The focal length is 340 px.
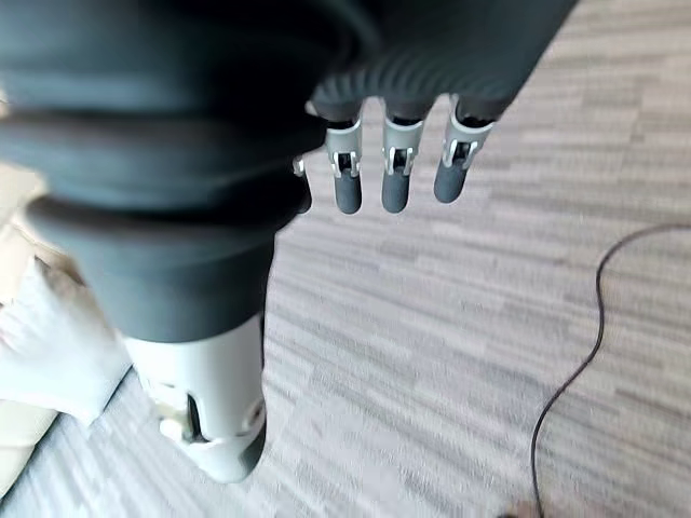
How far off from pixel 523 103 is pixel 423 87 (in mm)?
1004

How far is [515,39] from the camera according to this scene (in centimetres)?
6.5

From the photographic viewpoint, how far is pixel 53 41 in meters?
0.04

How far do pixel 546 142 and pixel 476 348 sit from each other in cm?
50.9

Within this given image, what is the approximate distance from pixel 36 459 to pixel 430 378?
1.39 m

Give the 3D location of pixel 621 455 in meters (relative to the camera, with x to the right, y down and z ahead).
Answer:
(0.425, 0.266, 0.499)

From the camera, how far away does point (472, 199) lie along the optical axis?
2.687 feet

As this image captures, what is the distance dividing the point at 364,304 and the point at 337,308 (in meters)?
0.07

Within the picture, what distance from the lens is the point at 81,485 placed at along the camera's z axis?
100.9cm

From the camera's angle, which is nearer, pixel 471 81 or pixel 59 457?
pixel 471 81

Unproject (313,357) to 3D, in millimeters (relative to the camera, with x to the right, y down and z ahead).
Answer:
(-45, 202, 832)

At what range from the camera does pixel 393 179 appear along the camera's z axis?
6.63 inches

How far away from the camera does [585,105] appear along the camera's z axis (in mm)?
783

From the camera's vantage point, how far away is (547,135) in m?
0.80

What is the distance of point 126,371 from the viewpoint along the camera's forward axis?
1137 mm

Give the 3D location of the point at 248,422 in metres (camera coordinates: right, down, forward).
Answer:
(-0.017, 0.030, 0.068)

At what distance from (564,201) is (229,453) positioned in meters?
0.84

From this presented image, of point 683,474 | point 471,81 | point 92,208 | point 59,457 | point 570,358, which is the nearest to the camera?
point 92,208

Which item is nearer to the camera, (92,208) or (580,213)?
(92,208)

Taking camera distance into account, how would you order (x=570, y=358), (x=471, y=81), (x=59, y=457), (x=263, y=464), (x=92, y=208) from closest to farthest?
(x=92, y=208) < (x=471, y=81) < (x=570, y=358) < (x=263, y=464) < (x=59, y=457)

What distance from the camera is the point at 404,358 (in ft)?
2.37

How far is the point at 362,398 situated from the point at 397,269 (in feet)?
1.02

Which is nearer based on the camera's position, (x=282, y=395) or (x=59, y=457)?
(x=282, y=395)
